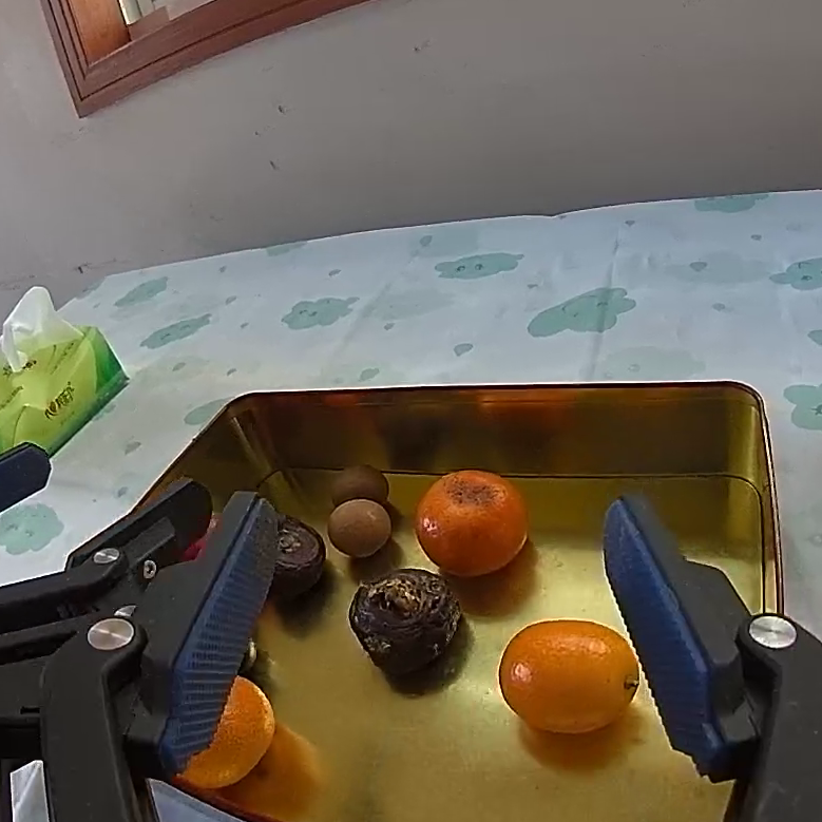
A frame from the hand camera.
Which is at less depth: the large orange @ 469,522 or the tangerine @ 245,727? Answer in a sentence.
When the large orange @ 469,522 and the tangerine @ 245,727 are compared by distance to the camera, the closer is the tangerine.
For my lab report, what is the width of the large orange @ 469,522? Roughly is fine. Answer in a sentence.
Side to side, the width of the large orange @ 469,522 is about 4 cm.
